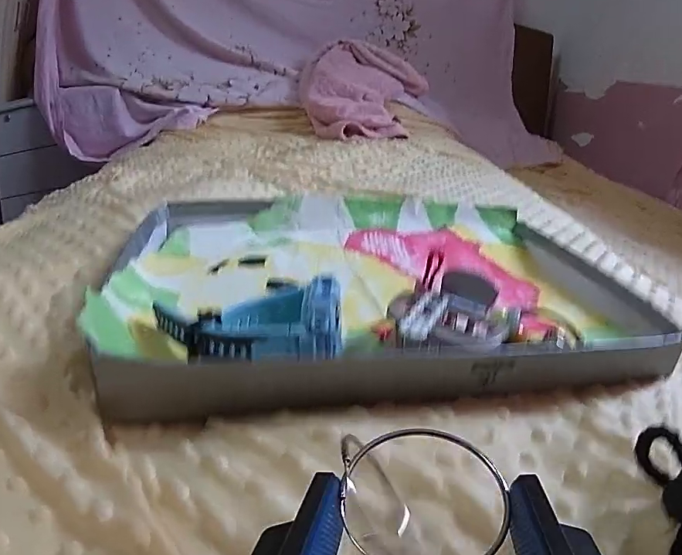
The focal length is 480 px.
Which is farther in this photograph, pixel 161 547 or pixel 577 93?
pixel 577 93

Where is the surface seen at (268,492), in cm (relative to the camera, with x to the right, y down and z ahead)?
(-2.7, 7.2, 15.1)

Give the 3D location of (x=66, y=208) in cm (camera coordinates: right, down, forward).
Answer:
(-29.6, -8.6, 44.7)

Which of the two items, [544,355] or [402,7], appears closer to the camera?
[544,355]

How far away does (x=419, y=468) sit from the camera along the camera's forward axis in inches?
6.62

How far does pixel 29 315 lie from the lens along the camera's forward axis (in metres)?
0.250

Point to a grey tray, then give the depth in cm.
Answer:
(395,380), 20.3 cm

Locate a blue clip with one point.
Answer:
(279, 322)

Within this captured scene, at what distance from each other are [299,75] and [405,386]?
129.1cm

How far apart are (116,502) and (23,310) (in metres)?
0.177

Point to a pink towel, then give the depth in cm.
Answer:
[357, 90], 117.4 cm

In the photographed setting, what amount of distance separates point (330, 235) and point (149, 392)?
0.258 metres

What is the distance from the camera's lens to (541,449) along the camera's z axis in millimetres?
187

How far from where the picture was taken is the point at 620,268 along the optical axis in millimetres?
449

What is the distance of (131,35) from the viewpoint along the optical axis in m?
1.202

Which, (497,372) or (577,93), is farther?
(577,93)

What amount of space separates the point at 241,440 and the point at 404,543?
0.075 metres

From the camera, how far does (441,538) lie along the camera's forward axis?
13.9cm

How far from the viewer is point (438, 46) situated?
5.129 ft

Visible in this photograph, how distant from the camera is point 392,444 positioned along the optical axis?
0.180 m
